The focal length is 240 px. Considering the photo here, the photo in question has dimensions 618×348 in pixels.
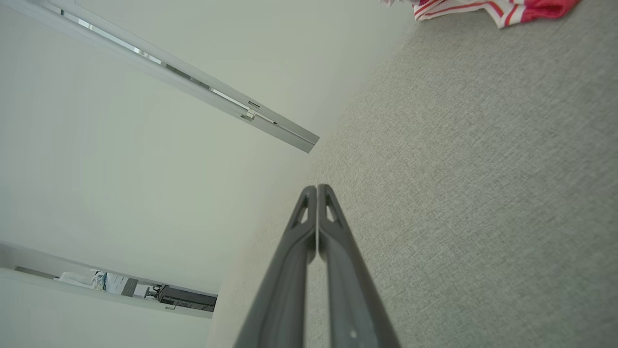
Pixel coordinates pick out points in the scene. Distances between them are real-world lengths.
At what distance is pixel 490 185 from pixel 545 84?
7.3 centimetres

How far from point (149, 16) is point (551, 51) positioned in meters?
0.786

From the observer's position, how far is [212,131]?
0.782 m

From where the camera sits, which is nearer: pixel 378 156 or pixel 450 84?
pixel 450 84

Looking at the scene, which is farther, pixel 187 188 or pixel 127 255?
pixel 127 255

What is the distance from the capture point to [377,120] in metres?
0.289

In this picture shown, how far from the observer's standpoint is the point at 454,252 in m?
0.155

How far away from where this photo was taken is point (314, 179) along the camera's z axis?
1.208ft

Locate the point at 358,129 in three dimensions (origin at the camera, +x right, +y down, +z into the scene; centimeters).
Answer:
(6.8, -5.8, 32.1)

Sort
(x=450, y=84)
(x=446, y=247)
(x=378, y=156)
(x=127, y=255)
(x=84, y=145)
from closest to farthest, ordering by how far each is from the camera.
(x=446, y=247), (x=450, y=84), (x=378, y=156), (x=84, y=145), (x=127, y=255)

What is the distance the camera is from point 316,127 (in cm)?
78.9

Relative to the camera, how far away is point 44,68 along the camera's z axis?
62.6 cm

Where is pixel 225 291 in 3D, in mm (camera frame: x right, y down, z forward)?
(-192, 276, 551)

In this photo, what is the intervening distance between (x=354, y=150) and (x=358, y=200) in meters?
0.076

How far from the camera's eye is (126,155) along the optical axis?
0.801 metres

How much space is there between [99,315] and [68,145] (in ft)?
2.144

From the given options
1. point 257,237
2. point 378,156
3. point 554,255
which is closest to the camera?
point 554,255

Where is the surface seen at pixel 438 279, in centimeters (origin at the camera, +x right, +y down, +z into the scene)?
(8.7, 7.1, 15.7)

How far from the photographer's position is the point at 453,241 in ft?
0.518

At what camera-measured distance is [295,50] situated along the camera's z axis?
0.664m

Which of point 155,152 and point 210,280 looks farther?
point 210,280

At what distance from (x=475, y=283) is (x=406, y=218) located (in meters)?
0.065

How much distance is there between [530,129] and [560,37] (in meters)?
0.069
